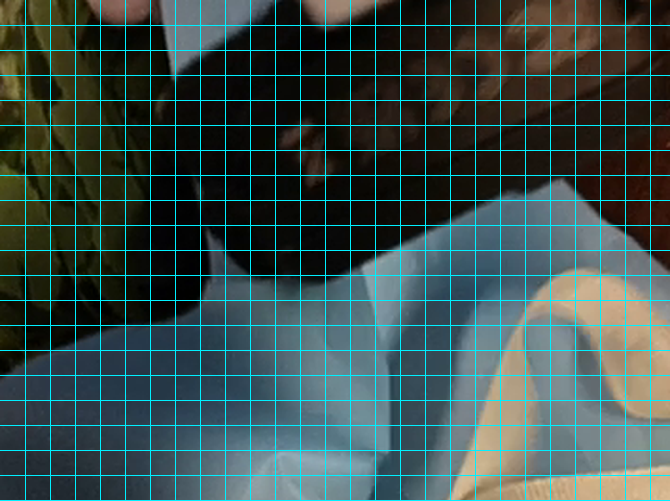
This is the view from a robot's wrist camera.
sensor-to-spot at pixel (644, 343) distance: 13.1 cm.
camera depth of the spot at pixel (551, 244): 14.6 cm.
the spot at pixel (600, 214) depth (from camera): 15.9 cm.
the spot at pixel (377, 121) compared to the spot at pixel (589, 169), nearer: The spot at pixel (377, 121).
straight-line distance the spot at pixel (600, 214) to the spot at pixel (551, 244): 2.4 cm.
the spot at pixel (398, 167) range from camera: 5.7 cm.
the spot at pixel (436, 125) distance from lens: 5.5 cm.
